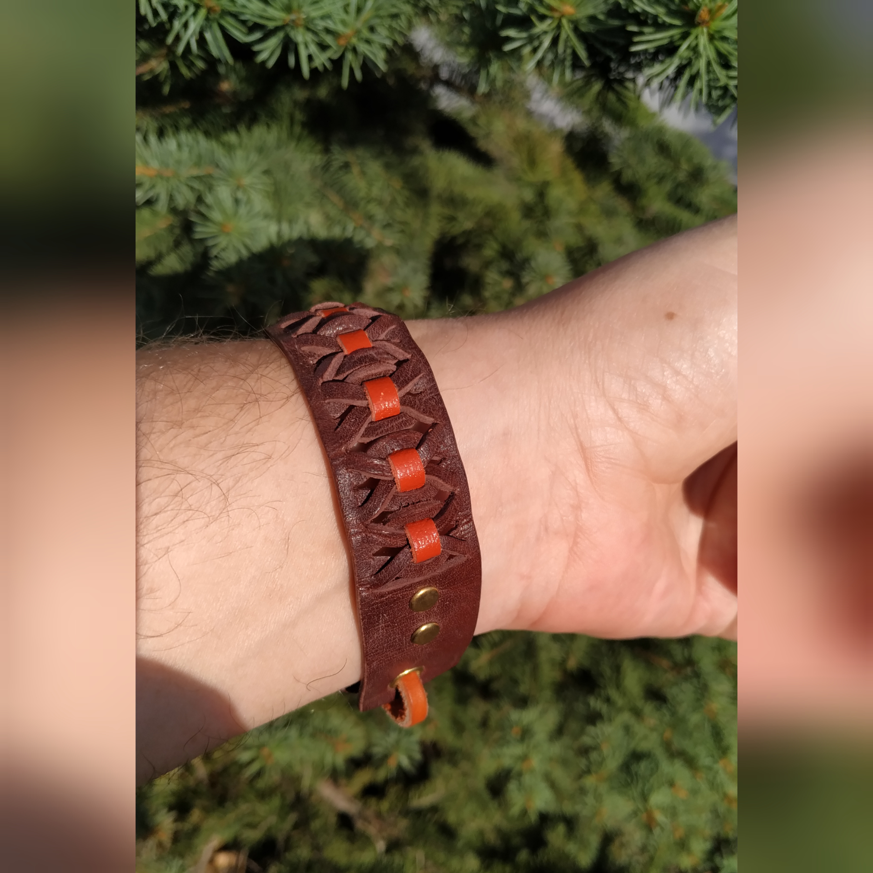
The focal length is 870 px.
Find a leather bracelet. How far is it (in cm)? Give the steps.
Location: (389, 495)
Endpoints: (351, 306), (424, 715)
Size in the image = √((424 - 351)² + (715 - 306)²) = 415 px
Actual size ≈ 7.0 cm
Distance = focal length · actual size / size in the image = 870 · 7.0 / 415 = 14.7 cm
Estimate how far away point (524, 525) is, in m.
0.18
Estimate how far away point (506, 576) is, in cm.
17.8
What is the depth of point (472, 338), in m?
0.18
